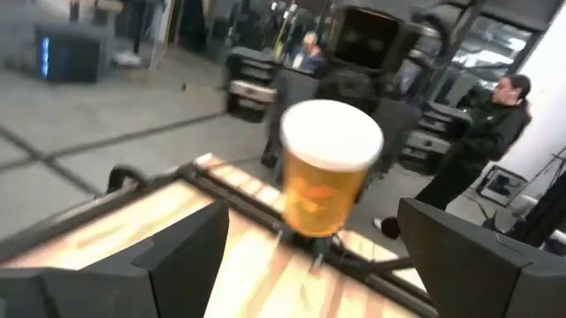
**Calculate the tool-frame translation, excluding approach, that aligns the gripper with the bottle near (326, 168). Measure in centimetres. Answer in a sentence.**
Aiming the tool tip at the bottle near (326, 168) without moving forward requires 0.7 centimetres to the right and 1.1 centimetres up.

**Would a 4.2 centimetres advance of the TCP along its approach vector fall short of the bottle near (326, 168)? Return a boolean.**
False

